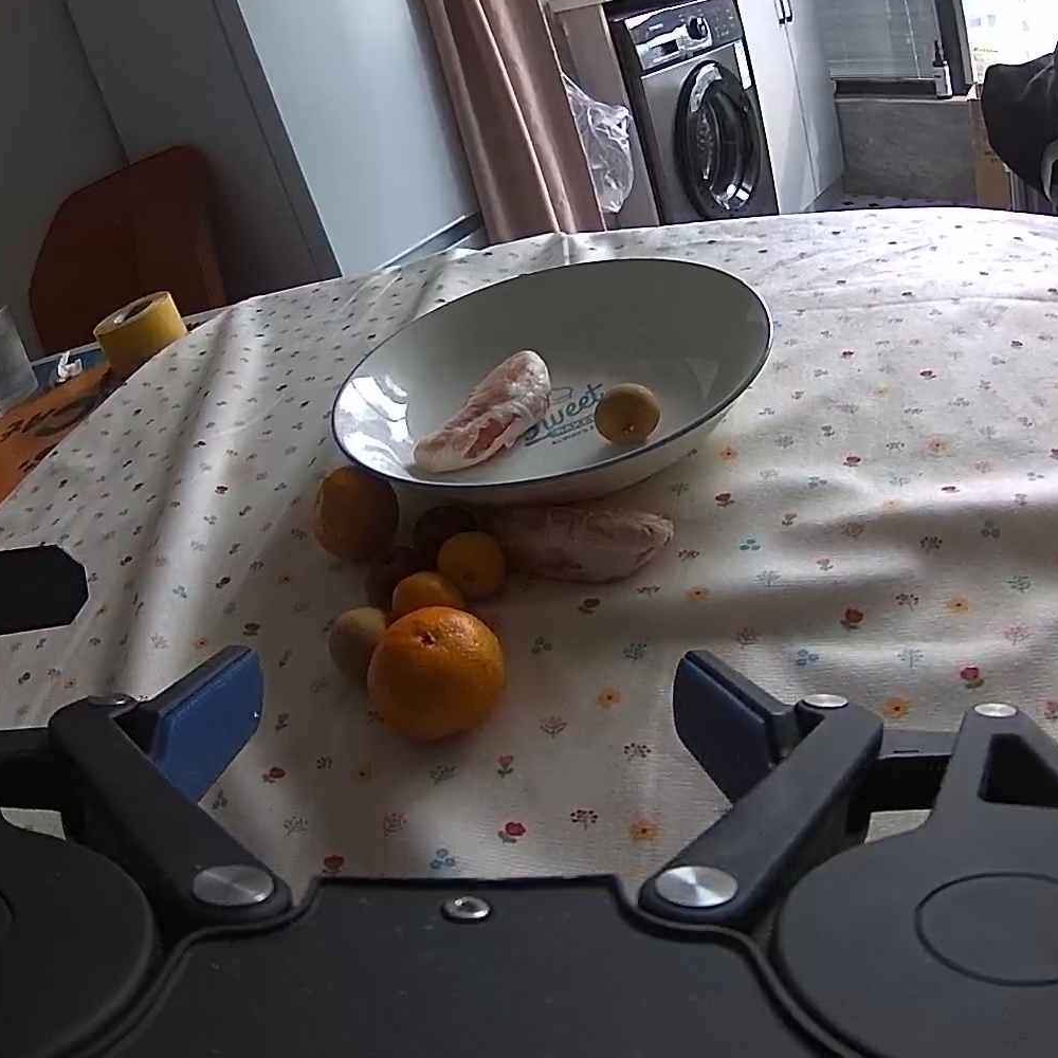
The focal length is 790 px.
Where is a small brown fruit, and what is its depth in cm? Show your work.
Position in the image: (626, 412)
Endpoints: (603, 438), (649, 392)
Apparent span = √((649 − 603)² + (438 − 392)²) = 65 px
True span ≈ 2.8 cm
Depth = focal length × true span / apparent span = 790 × 2.8 / 65 = 34.0 cm
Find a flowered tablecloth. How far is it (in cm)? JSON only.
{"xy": [918, 449], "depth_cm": 28.0}
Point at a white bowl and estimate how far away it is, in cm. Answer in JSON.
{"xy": [717, 299], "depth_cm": 36.7}
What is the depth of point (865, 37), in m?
2.251
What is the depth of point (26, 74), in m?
1.196
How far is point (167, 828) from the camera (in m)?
0.063
